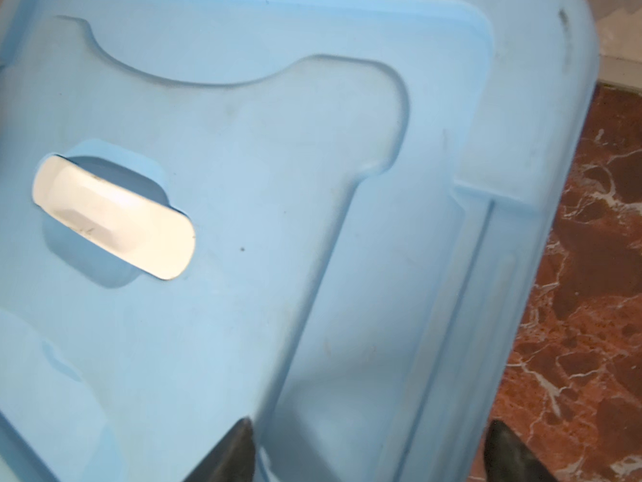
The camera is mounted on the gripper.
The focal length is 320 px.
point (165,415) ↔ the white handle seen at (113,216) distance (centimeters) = 8.0
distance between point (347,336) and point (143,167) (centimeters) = 11.7
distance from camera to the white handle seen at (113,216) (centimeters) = 15.2
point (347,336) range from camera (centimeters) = 9.6
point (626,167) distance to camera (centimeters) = 21.3
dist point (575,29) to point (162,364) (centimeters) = 16.5
